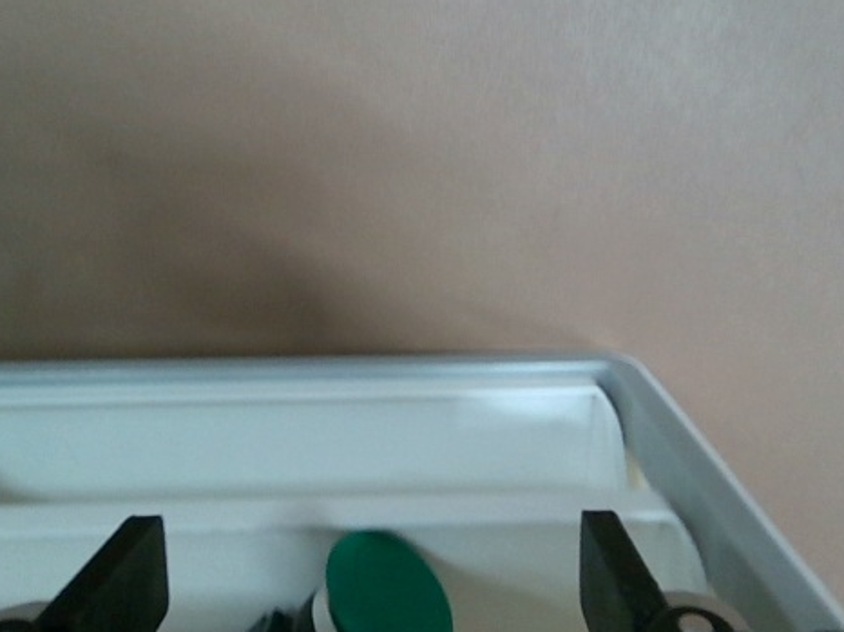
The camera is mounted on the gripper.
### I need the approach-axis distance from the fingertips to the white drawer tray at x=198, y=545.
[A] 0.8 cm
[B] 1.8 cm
B

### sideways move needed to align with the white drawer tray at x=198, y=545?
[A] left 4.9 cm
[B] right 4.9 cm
A

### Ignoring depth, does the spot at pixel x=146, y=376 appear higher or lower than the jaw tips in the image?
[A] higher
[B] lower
A

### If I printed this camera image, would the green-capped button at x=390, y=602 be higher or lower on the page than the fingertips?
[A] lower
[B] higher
A

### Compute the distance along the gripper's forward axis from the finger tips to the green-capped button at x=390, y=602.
0.7 cm

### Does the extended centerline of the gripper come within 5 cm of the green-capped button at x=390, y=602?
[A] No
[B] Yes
B

